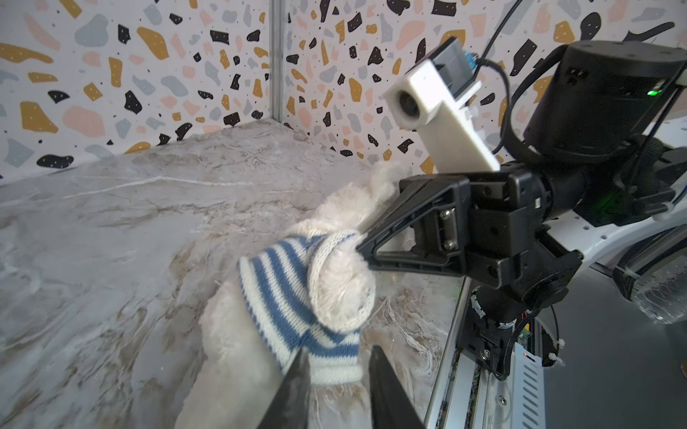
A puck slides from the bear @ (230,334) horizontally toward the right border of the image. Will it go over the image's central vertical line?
yes

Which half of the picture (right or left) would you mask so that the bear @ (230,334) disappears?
left

